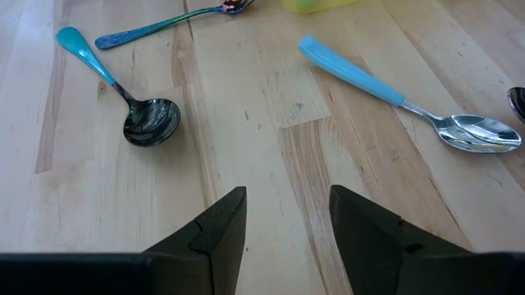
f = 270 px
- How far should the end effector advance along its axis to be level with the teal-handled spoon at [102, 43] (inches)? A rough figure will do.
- About 7 inches.
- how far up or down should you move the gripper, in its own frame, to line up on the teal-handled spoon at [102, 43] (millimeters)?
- The up/down move of the end effector in its own frame that lines it up with the teal-handled spoon at [102, 43] is 65 millimeters up.
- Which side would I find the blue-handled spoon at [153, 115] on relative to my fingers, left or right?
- Left, as far as I can tell.
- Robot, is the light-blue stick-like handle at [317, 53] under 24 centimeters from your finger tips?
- Yes
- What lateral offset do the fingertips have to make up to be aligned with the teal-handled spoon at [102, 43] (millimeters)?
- About 162 millimeters left.
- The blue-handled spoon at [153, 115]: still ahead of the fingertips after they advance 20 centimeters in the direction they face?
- No
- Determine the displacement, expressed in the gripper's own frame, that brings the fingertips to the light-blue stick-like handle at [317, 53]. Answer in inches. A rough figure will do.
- You'd move 1 inch right, 2 inches up and 5 inches forward.
